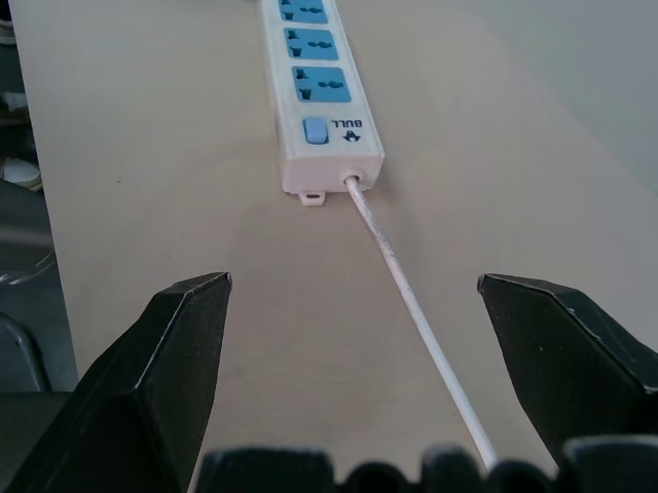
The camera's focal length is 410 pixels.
Q1. Measure point (568, 361) to point (268, 69), straight line.
[1] 11.5cm [2] 24.4cm
A1. 2

Q2. So how far is point (222, 190) from point (219, 317)?
[1] 35.8cm [2] 10.8cm [3] 16.1cm [4] 24.0cm
A2. 3

Q3. How far does point (222, 190) lie from the point of view of this shot?
[1] 24.5cm [2] 6.2cm [3] 12.3cm [4] 48.6cm
A3. 1

